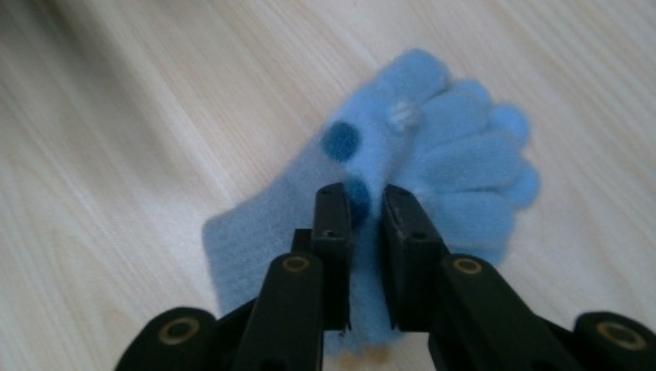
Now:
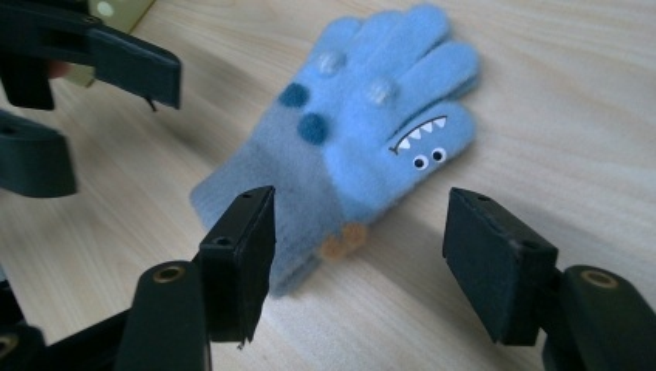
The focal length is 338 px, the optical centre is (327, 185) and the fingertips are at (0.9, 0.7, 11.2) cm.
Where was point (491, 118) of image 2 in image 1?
[524, 239]
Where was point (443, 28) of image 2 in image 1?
[523, 135]
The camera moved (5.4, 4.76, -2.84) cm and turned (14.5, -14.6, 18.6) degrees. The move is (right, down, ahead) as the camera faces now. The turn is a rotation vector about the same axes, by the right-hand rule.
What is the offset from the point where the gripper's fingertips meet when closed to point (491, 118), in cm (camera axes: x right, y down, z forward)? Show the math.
Same point in image 1: (524, 239)
Lens distortion: small
Without the rotation = (524, 239) rotated by (-14.5, 14.6, -18.6) degrees = (705, 250)
Disparity in x = 705 - 491 = 214 px
Pixels from centre = 705 - 327 = 378 px
Depth = (focal length * move right - pixels from centre * move ahead) / disparity = (338 * 5.4 - 378 * (-2.84)) / 214 = (1825.2 - (-1073.52)) / 214 = 2898.72 / 214 = 13.5 cm
Right of the camera = (x - centre x) * depth / focal length = (491 - 327) * 13.5 / 338 = 6.6 cm
Down from the camera = (y - centre y) * depth / focal length = (118 - 185) * 13.5 / 338 = -2.7 cm
Offset = (right, down, depth) - fingertips = (6.6, -2.7, 13.5) - (0.9, 0.7, 11.2) = (5.7, -3.4, 2.3) cm
Between the fingers? no
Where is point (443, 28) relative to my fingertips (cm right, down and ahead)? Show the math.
Same point in image 1: (523, 135)
Lens distortion: small
Without the rotation = (523, 135) rotated by (-14.5, 14.6, -18.6) degrees = (632, 133)
Disparity in x = 632 - 443 = 189 px
Pixels from centre = 632 - 327 = 305 px
Depth = (focal length * move right - pixels from centre * move ahead) / disparity = (338 * 5.4 - 305 * (-2.84)) / 189 = (1825.2 - (-866.2)) / 189 = 2691.4 / 189 = 14.2 cm
Right of the camera = (x - centre x) * depth / focal length = (443 - 327) * 14.2 / 338 = 4.9 cm
Down from the camera = (y - centre y) * depth / focal length = (28 - 185) * 14.2 / 338 = -6.6 cm
Offset = (right, down, depth) - fingertips = (4.9, -6.6, 14.2) - (0.9, 0.7, 11.2) = (4.0, -7.3, 3.0) cm
Between the fingers? no
